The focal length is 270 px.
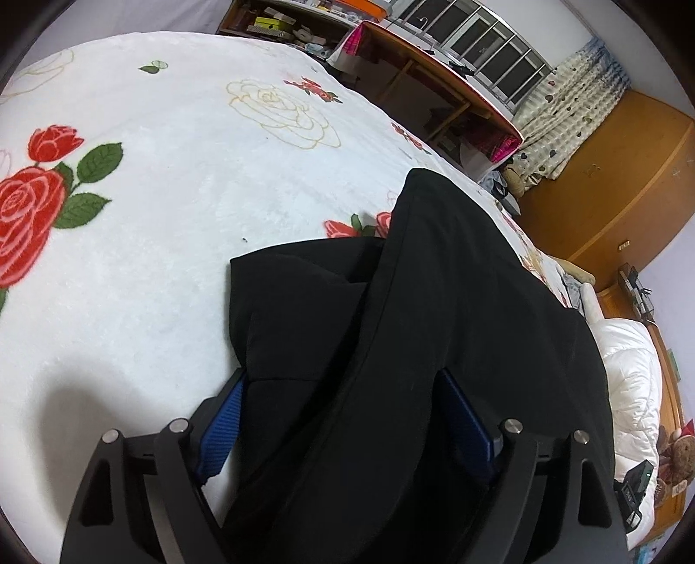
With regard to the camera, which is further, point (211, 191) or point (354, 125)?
point (354, 125)

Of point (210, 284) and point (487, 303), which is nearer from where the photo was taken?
point (210, 284)

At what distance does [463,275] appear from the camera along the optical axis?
148 mm

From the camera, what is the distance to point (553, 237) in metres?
1.108

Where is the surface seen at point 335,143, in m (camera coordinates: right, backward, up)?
(-0.010, -0.309, 0.203)

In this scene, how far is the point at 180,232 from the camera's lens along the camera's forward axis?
0.122 m

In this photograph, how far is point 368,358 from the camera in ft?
0.278

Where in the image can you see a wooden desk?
(434, 65)

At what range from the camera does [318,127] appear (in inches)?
12.27

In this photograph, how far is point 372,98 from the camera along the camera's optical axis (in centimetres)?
111.7

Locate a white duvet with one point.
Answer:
(629,381)

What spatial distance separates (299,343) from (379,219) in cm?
19.3

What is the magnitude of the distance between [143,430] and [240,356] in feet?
0.179

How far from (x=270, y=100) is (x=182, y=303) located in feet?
1.080

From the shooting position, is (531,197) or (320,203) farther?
(531,197)

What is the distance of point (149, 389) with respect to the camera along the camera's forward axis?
8.0cm

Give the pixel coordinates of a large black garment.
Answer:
(455, 303)

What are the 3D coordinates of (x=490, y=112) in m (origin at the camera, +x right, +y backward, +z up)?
(0.561, -0.720, 0.712)

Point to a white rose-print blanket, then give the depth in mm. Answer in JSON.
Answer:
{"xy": [173, 195], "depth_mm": 129}

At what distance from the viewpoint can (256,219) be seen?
162 millimetres

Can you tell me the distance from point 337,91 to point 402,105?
897 mm

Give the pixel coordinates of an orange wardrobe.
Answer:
(608,182)

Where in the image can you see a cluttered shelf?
[278,21]
